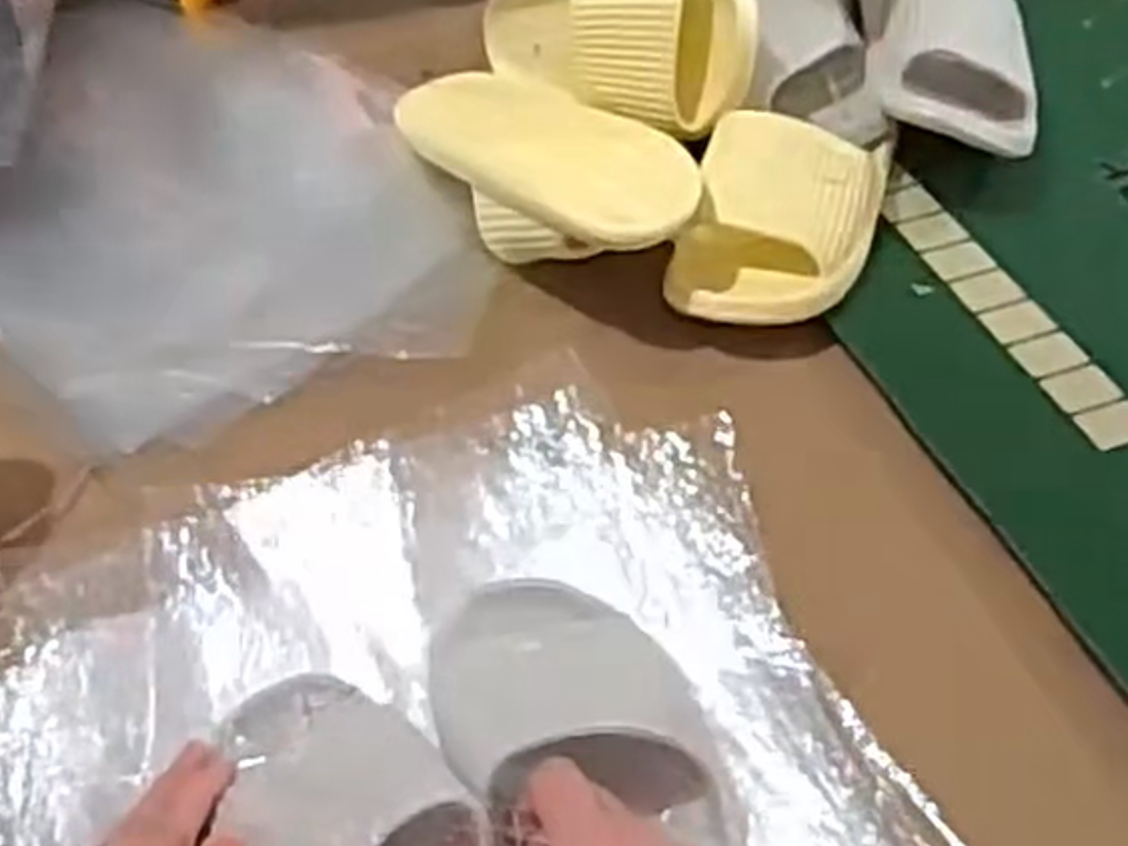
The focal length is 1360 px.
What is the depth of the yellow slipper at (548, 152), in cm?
83.4
